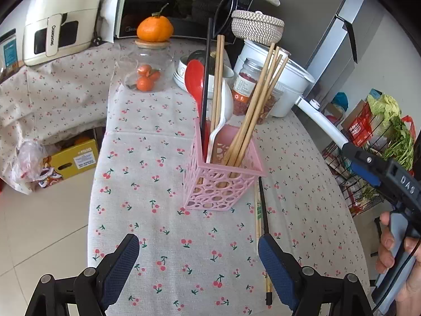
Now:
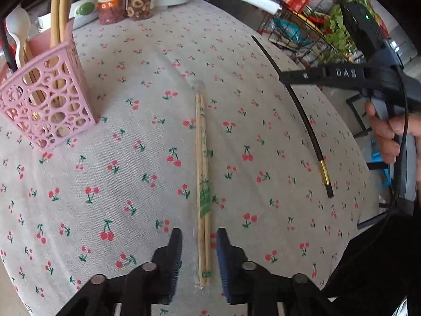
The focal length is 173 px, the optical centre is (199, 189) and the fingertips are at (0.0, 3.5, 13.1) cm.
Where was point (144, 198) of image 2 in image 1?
[245, 270]
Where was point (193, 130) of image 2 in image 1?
[278, 241]
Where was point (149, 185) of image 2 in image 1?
[250, 264]
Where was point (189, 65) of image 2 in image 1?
[283, 189]
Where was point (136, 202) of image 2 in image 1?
[241, 271]
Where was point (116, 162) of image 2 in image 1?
[236, 243]
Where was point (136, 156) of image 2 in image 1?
[247, 244]
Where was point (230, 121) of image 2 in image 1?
[297, 240]
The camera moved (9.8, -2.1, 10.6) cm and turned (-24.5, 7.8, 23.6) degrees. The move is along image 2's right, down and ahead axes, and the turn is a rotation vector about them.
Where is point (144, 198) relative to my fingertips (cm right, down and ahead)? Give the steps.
Same point in image 1: (245, 270)
Lens distortion: too large to triangulate
Estimated depth ≈ 13.8 cm
Right of the camera ≈ -4.6 cm
Down from the camera ≈ 0.8 cm
From the fingertips = (right, down, depth) − fingertips = (-4.6, 0.8, 13.8) − (0.0, 3.5, 13.1) = (-4.6, -2.7, 0.7) cm
Would closing now pinch that exact spot? no
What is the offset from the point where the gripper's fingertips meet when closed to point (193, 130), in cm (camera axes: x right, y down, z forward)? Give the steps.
Same point in image 1: (278, 241)
Lens distortion: too large to triangulate
Estimated depth ≈ 16.3 cm
Right of the camera ≈ -0.7 cm
Down from the camera ≈ -5.8 cm
From the fingertips = (right, down, depth) − fingertips = (-0.7, -5.8, 16.3) − (0.0, 3.5, 13.1) = (-0.7, -9.3, 3.2) cm
Would closing now pinch that exact spot? no
